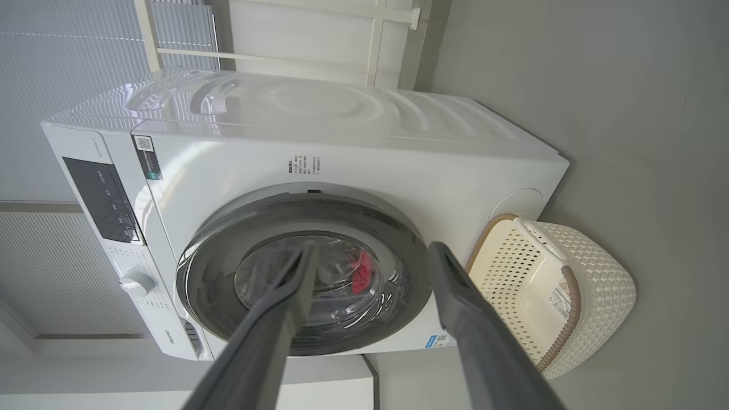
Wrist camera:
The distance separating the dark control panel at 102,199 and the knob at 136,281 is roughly 0.173 m.
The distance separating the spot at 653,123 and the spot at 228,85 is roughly 0.768 m.
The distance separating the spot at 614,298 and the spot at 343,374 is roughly 1.940 m.
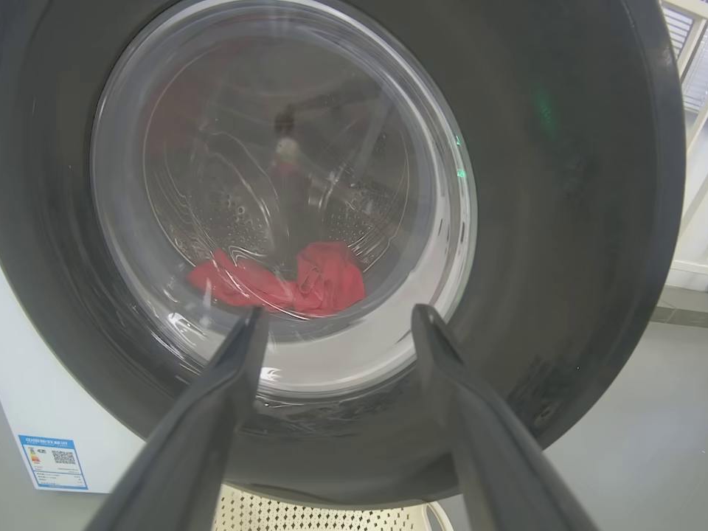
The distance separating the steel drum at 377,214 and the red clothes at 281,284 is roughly 0.142 m.
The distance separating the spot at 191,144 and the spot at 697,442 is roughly 1.256 m.
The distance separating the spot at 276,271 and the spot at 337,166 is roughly 0.142 m.
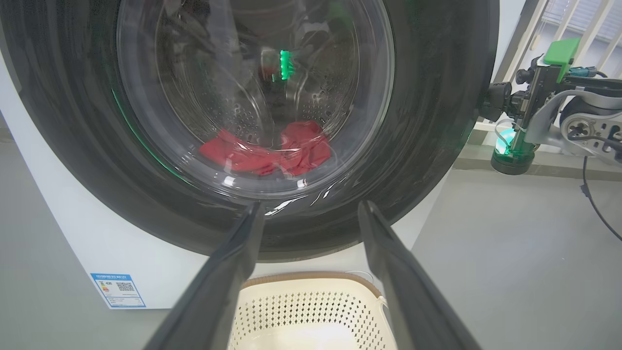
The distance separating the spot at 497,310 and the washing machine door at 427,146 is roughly 0.600 m.
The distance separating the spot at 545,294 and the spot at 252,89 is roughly 0.962 m.
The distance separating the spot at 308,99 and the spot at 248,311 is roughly 0.404 m.
